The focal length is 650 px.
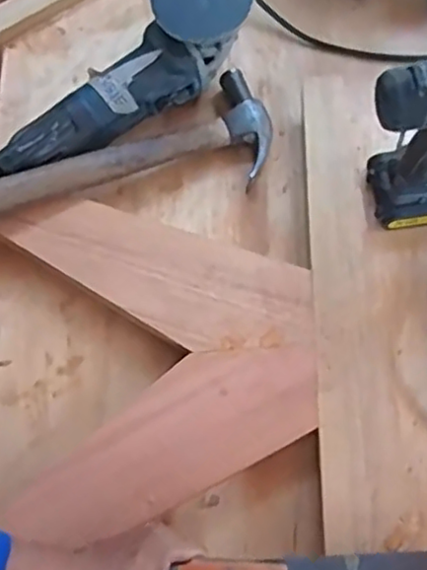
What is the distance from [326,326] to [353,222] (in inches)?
4.18

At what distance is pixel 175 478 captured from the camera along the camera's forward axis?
0.552 metres

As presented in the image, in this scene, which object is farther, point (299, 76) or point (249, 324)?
point (299, 76)

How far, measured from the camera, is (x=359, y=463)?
1.766ft

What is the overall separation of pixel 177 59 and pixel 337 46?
0.652 feet

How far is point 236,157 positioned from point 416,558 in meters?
0.414

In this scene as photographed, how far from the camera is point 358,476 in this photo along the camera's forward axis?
1.752 feet

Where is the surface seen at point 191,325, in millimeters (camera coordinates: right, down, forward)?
(-20, 38, 598)

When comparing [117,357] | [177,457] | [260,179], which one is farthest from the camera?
[260,179]

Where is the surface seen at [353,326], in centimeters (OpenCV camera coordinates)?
(12.7, 3.8, 58.8)

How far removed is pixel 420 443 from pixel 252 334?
0.180 metres

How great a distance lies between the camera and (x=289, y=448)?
1.902 ft

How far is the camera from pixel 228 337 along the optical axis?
0.590 meters

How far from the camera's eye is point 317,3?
75.2cm

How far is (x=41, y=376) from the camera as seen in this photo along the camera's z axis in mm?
621

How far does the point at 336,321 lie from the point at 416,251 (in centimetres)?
12.7

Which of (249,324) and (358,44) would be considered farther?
(358,44)

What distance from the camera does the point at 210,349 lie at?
58.8 cm

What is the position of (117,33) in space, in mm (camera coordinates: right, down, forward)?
(-108, -287, 751)

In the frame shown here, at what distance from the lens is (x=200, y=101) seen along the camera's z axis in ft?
2.359

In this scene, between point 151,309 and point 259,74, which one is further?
point 259,74

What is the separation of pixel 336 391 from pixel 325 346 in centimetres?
4.1

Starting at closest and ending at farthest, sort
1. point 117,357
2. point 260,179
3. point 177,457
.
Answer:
point 177,457 < point 117,357 < point 260,179
